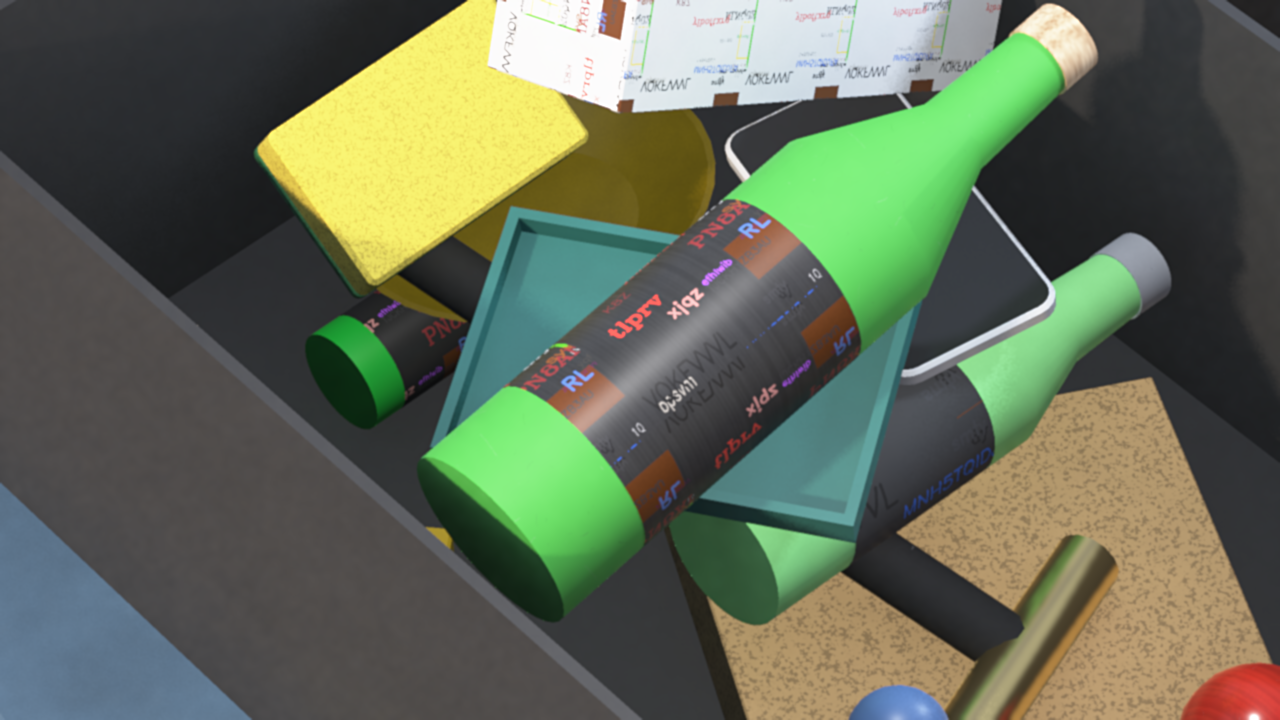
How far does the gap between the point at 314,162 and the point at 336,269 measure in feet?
0.149

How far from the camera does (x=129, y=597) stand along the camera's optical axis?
177.6cm

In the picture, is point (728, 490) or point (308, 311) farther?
point (308, 311)

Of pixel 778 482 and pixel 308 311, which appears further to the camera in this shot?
pixel 308 311

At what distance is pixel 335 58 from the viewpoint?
6.115 ft

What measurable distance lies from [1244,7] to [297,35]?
1.759ft

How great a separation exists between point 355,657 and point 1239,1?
71.2 centimetres

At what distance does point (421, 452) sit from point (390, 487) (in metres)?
0.022

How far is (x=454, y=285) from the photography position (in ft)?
5.626

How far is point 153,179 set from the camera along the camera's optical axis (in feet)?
5.979

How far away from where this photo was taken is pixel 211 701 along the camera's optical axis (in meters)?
1.750

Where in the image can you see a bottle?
(728, 331)

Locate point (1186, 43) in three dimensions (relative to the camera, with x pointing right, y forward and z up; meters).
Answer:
(0.213, 1.723, 0.123)

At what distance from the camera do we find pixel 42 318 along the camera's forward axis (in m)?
1.684

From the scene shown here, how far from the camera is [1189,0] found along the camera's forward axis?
170.7 centimetres

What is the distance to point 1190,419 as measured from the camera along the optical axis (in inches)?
72.62

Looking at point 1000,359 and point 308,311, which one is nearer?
point 1000,359

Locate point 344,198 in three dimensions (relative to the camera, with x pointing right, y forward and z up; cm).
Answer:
(-11.2, 168.2, 6.1)
